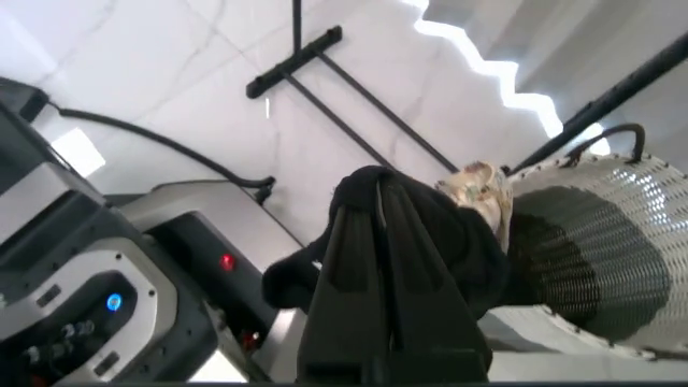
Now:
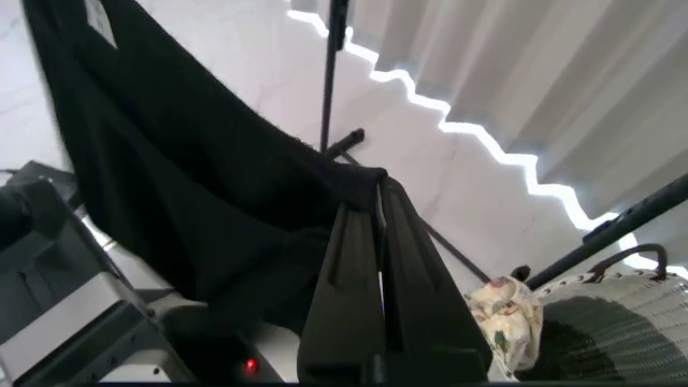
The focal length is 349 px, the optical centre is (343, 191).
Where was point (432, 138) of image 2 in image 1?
[412, 38]
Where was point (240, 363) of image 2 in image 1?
[216, 258]
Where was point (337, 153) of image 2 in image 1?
[312, 54]
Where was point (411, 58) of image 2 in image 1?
out of view
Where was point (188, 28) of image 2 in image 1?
out of view
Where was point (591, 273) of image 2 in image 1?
[567, 157]
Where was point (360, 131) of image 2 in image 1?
[337, 29]
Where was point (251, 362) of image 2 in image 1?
[227, 257]
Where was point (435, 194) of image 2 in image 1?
[417, 96]
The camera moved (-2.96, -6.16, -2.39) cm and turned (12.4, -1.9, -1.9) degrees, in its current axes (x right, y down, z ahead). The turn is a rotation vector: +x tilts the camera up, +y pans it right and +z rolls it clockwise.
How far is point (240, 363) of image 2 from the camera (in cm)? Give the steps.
Match in image 1: (216, 258)
Lens distortion: small
With the camera's turn undone = (216, 258) rotated by (-12.4, 1.9, 1.9) degrees = (217, 335)
Disparity in y = 335 - 363 = -28 px
Pixels from centre = 335 - 191 = 144 px
Depth = (focal length · move down - pixels from centre · move ahead) / disparity = (349 · (-6.16) - 144 · (-2.39)) / (-28) = (-2149.84 - (-344.16)) / (-28) = -1805.68 / (-28) = 64.5 cm
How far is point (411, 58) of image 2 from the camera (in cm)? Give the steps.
Match in image 1: out of view, so can't triangulate
Depth ≈ 136.6 cm
